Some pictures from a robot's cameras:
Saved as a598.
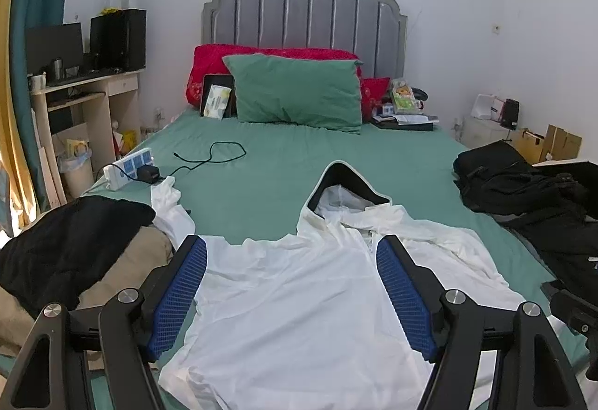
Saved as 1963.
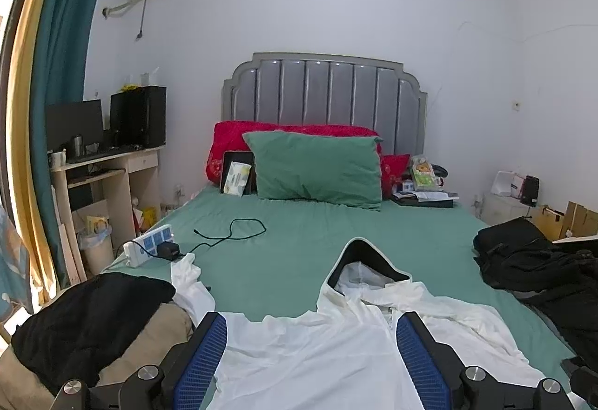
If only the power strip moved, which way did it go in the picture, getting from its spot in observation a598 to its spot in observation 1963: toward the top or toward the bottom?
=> toward the bottom
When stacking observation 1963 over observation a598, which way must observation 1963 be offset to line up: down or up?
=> up
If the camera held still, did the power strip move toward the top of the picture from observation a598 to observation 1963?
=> no
